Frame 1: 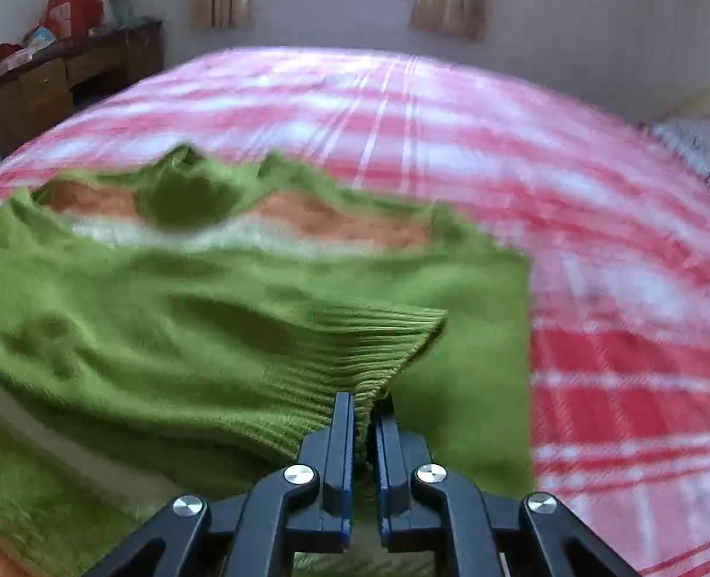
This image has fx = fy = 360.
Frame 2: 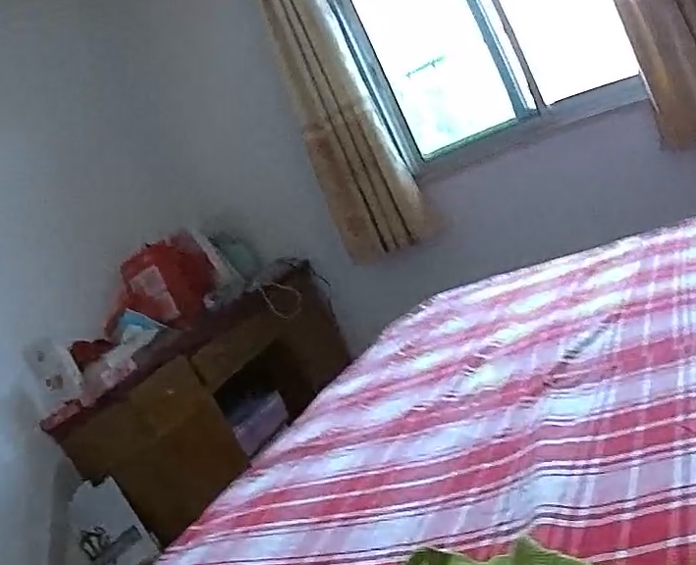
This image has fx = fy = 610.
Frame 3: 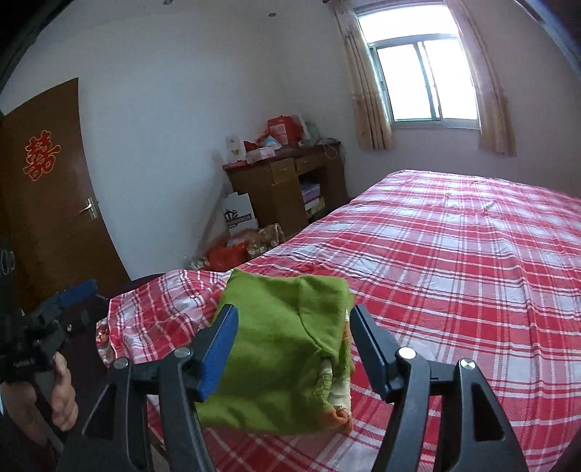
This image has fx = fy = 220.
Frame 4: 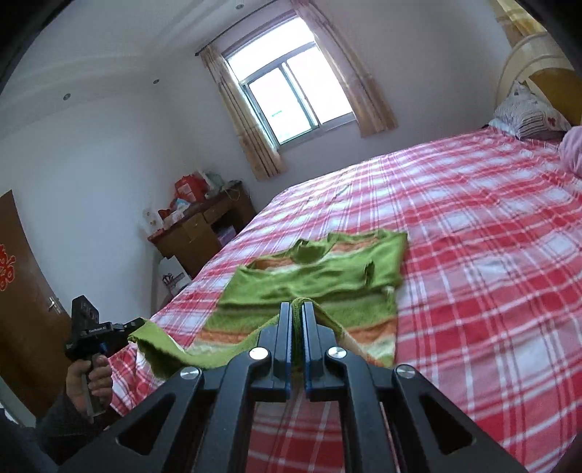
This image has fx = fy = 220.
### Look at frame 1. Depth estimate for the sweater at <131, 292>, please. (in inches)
6

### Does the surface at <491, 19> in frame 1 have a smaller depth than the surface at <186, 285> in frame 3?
No

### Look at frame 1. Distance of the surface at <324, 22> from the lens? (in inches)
63

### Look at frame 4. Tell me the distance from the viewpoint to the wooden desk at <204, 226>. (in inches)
80

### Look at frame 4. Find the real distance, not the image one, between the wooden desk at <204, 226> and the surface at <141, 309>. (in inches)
42

